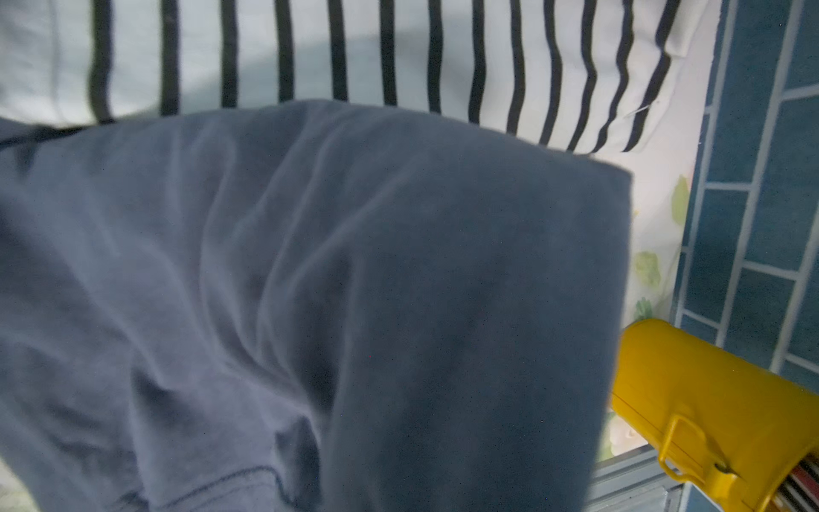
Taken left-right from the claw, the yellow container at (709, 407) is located 19.9 centimeters right.
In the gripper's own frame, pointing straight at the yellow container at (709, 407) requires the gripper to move down.
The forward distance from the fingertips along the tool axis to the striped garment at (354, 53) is 8.8 centimeters.
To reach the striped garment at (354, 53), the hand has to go left.
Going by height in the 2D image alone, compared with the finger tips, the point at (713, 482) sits lower.
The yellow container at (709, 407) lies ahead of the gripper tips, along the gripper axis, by 7.0 centimeters.
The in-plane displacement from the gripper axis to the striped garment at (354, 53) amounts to 2.7 centimeters left and 10.8 centimeters up.
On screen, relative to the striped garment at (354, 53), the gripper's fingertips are lower.
